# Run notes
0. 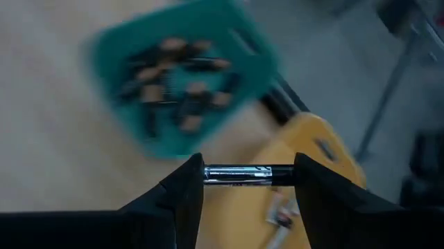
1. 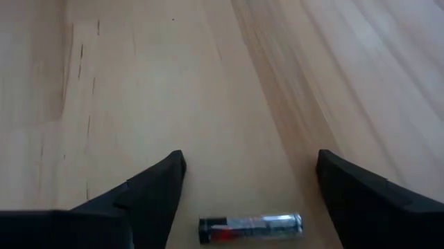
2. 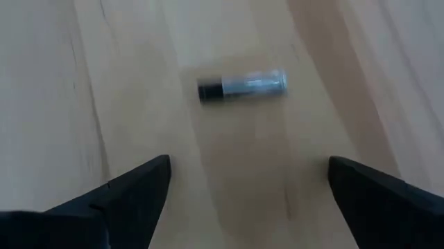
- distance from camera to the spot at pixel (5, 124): 115 mm
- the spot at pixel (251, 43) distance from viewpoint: 119 mm
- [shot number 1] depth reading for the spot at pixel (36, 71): 103 mm
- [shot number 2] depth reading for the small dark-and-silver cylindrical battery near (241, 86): 115 mm
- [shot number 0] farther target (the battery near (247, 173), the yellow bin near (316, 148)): the yellow bin
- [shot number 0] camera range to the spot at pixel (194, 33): 234 mm
